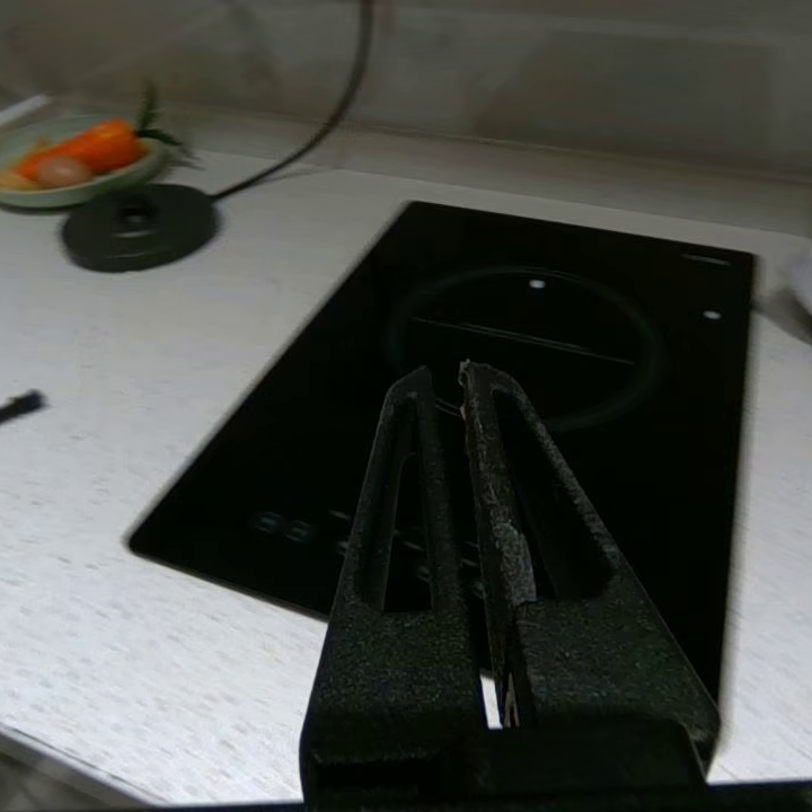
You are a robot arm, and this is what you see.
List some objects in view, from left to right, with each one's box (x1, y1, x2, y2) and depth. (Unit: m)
orange carrot: [12, 120, 145, 180], 0.729 m
small black object: [61, 184, 218, 273], 0.644 m
black induction cooktop: [130, 203, 754, 695], 0.509 m

